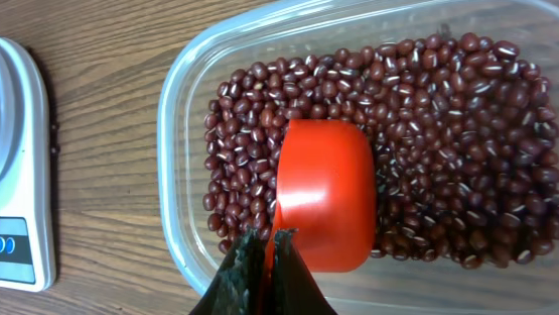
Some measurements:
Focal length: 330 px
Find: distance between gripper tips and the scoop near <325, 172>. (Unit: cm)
Distance is 3.6 cm.
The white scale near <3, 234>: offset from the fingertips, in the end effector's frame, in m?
Shift 0.227 m left, 0.120 m down and 0.138 m forward.
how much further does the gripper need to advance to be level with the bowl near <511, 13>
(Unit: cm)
Something like 8.6 cm.
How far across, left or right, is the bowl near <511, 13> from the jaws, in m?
Maybe 0.109 m right.
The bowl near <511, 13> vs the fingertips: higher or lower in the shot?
In the shot, the bowl near <511, 13> appears higher than the fingertips.
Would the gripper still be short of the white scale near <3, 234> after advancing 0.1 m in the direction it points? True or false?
true
